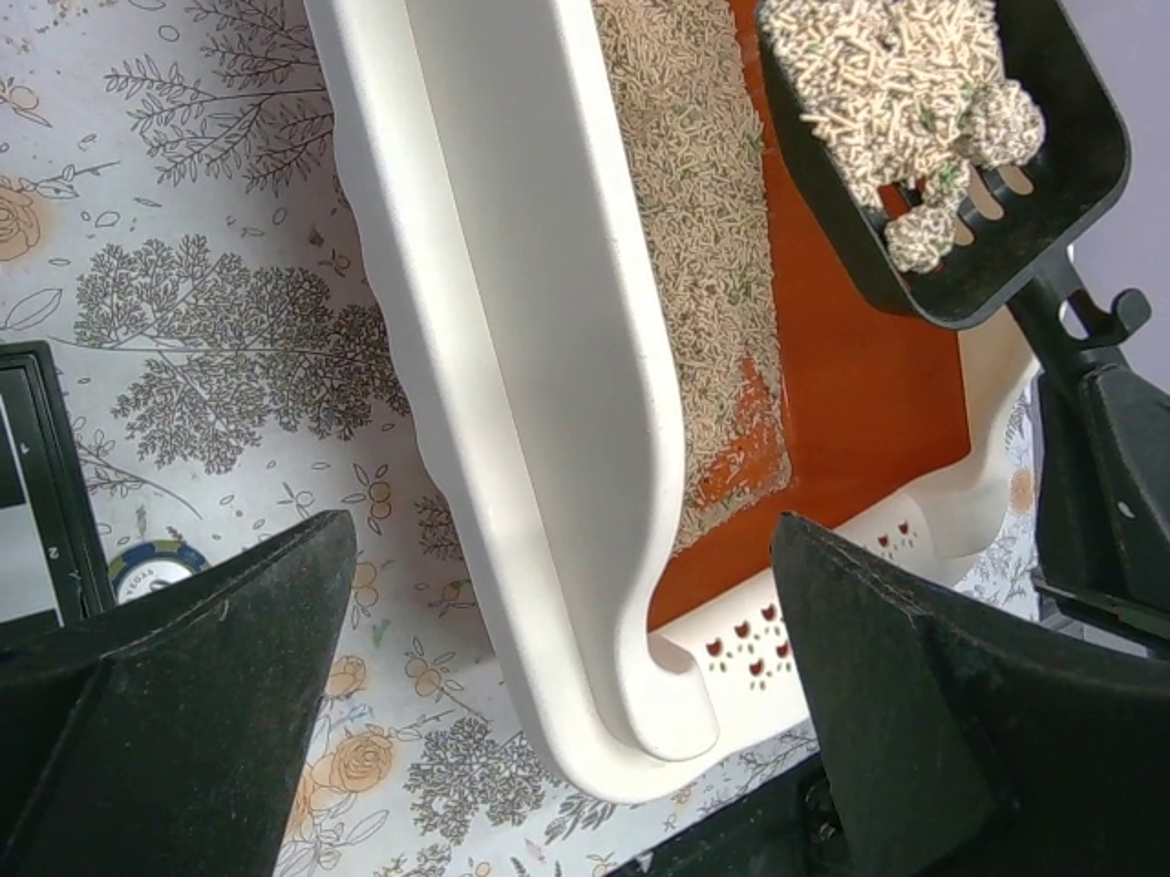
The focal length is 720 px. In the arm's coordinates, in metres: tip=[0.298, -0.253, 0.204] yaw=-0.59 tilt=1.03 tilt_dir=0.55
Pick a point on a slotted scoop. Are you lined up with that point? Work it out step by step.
Slotted scoop: pixel (1079, 174)
Going straight down, the gripper lands at: (323, 492)
Gap right in the image ≈ 0.184 m
Gap up in the image ≈ 0.108 m
Image right, in the arm's axes = (cos(yaw), sin(yaw)) = (cos(-0.59), sin(-0.59)) = (0.831, -0.556)
Image up, in the arm's axes = (-sin(yaw), cos(yaw)) = (0.556, 0.831)
Move = gap right × image right + gap up × image up = 0.184 × (0.831, -0.556) + 0.108 × (0.556, 0.831) = (0.213, -0.013) m
New position = tip + move = (0.298, -0.253) + (0.213, -0.013) = (0.511, -0.266) m
Distance to move = √(0.213² + (-0.013)²) = 0.213 m
Lined up (within 0.02 m)? 0.213 ≥ 0.02, so no
